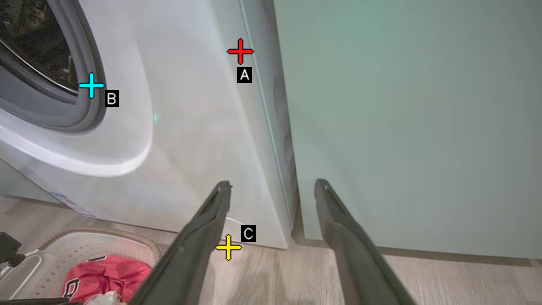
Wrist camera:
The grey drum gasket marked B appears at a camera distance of 0.219 m.
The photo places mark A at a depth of 0.154 m.
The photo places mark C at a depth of 0.454 m.
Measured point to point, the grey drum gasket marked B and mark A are 0.185 m apart.
